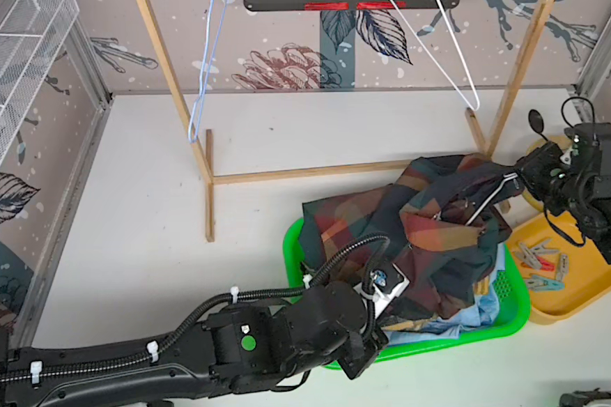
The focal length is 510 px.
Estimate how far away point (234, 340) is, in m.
0.520
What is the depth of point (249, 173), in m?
1.073
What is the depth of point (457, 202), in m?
0.811
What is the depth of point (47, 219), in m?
1.062
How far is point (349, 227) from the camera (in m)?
0.782
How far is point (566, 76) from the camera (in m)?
1.244
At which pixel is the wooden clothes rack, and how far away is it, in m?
(481, 157), 0.966 m
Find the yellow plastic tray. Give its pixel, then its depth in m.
(561, 275), 0.924 m
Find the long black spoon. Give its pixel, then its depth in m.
(535, 119), 1.073 m
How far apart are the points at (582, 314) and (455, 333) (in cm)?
24.3
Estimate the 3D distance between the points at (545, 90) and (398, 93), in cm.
35.6
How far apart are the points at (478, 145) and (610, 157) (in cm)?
51.2
